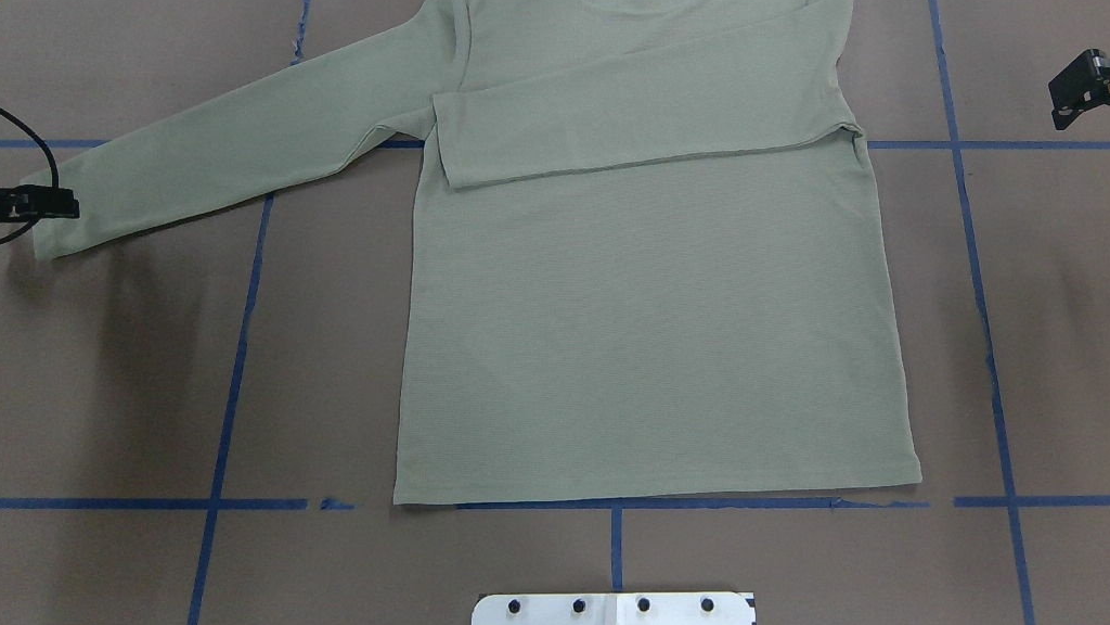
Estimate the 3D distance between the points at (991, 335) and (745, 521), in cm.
33.4
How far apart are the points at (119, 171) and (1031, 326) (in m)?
1.041
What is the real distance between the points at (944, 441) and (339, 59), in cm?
82.1
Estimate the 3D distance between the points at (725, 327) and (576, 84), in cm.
34.7
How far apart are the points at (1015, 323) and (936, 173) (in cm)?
19.2
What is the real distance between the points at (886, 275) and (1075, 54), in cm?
39.7
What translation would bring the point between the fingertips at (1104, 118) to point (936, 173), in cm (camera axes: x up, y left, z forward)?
-3.9, 9.9, 16.0
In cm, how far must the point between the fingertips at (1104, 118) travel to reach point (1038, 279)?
20.1
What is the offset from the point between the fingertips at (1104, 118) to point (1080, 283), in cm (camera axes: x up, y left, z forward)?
-16.6, -4.4, 11.6
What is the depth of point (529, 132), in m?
0.897
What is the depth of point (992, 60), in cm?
94.4
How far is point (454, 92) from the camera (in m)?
0.905
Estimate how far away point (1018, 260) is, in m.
0.854
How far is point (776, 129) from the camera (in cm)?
90.2
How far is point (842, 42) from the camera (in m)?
0.937
